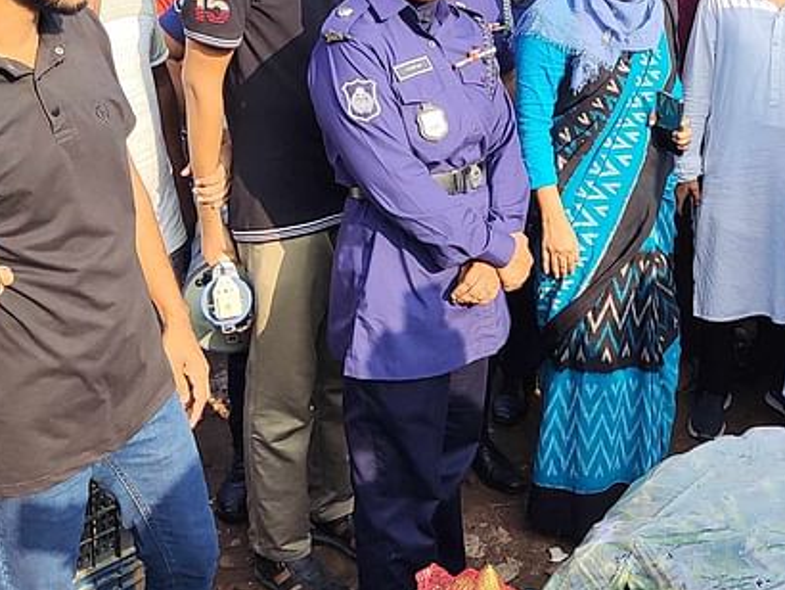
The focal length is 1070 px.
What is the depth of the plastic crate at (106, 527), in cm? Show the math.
Endpoints: (99, 485), (88, 571)
Real size ~ 19.3 cm
Size in pixels = sqrt((99 - 88)**2 + (571 - 485)**2) = 87 px
Depth = focal length * real size / size in pixels = 1070 * 19.3 / 87 = 237.4 cm
